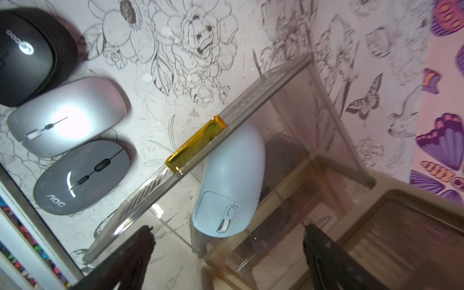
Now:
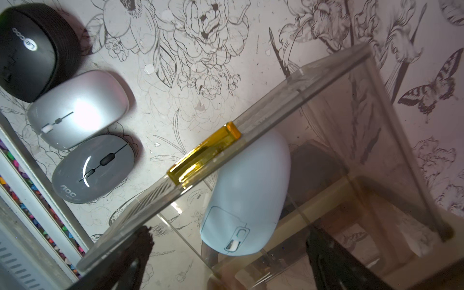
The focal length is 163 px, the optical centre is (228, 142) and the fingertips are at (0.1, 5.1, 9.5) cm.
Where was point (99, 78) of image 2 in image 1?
[97, 84]
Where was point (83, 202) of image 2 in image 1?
[66, 213]
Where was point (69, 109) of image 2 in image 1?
[63, 114]
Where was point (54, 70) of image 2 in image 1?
[49, 75]
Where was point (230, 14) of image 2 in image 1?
[221, 35]
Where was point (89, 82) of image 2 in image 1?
[86, 87]
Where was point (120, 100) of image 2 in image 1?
[117, 106]
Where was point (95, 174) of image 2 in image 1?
[88, 181]
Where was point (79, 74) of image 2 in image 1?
[75, 79]
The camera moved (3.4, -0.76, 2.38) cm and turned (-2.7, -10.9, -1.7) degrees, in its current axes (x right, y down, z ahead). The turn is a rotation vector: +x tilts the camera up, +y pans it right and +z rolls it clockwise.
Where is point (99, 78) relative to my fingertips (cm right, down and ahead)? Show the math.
Match in image 1: (97, 84)
Lens distortion: small
Corrected for the turn = (97, 84) rotated by (2.7, 10.9, 1.7) degrees = (142, 80)
Disparity in x = 142 - 99 = 43 px
Pixels from centre = 142 - 228 = -86 px
Depth = (focal length · move right - pixels from centre · move ahead) / disparity = (163 · 3.4 - (-86) · 2.38) / 43 = (554.2 - (-204.68)) / 43 = 758.88 / 43 = 17.6 cm
Right of the camera ≈ -13.9 cm
Down from the camera ≈ -6.5 cm
From the fingertips = (right, down, depth) - fingertips = (-13.9, -6.5, 17.6) - (0.1, 5.1, 9.5) = (-14.0, -11.6, 8.1) cm
Would closing now pinch that exact spot? no
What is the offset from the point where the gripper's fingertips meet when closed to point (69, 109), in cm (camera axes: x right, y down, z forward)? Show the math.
Match in image 1: (63, 114)
Lens distortion: small
Corrected for the turn = (63, 114) rotated by (2.7, 10.9, 1.7) degrees = (116, 107)
Disparity in x = 116 - 69 = 47 px
Pixels from centre = 116 - 228 = -112 px
Depth = (focal length · move right - pixels from centre · move ahead) / disparity = (163 · 3.4 - (-112) · 2.38) / 47 = (554.2 - (-266.56)) / 47 = 820.76 / 47 = 17.5 cm
Right of the camera ≈ -17.0 cm
Down from the camera ≈ -3.3 cm
From the fingertips = (right, down, depth) - fingertips = (-17.0, -3.3, 17.5) - (0.1, 5.1, 9.5) = (-17.1, -8.4, 8.0) cm
Would closing now pinch that exact spot? no
